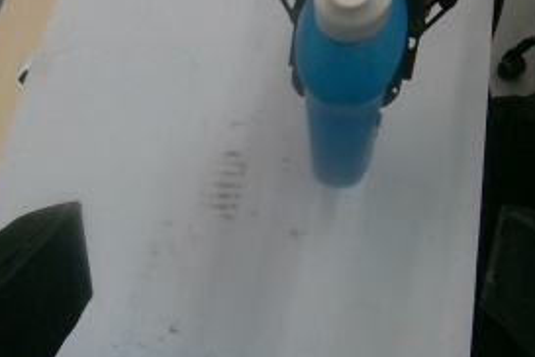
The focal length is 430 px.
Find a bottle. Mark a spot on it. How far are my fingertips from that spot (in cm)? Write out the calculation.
Where the fingertips would meet: at (279, 232), depth ≈ 11.4 cm
Bottle: at (351, 36), depth ≈ 18.4 cm
Ahead = object depth − fingertip depth = 18.4 − 11.4 = 7.0 cm
Right of the fingertips ≈ 3.7 cm
Down from the fingertips ≈ -8.0 cm
Straight-line distance = √(ahead² + right² + down²) = √(7.0² + 3.7² + (-8.0)²) = 11.3 cm
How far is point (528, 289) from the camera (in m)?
0.080
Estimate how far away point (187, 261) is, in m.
0.411
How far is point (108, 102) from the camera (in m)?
0.474
